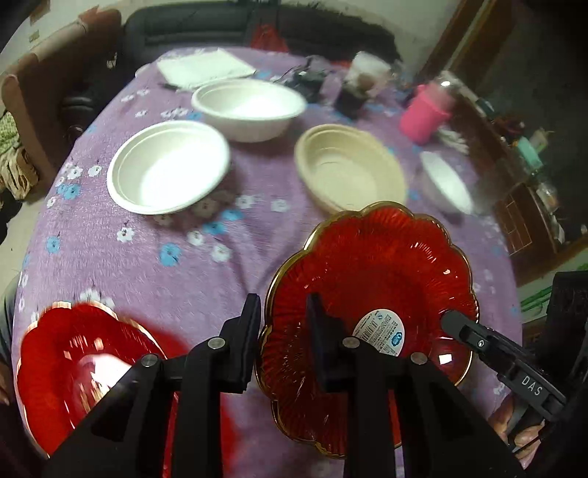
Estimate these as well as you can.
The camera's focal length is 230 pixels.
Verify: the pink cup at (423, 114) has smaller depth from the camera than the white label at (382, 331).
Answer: no
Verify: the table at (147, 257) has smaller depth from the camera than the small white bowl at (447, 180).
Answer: yes
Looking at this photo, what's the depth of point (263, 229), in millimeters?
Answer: Looks like 230mm.
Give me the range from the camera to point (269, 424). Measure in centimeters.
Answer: Looks like 14.6cm.
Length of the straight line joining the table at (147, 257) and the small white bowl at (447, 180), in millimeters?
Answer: Estimated: 481mm.
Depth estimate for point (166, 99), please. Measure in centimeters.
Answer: 29.6cm from the camera.
